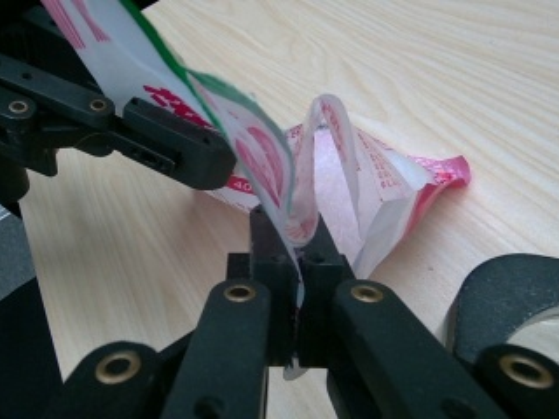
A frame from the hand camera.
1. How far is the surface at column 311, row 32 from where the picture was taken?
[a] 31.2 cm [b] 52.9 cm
a
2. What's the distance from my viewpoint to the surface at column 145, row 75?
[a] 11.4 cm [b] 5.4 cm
a
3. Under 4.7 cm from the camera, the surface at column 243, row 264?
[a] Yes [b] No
b
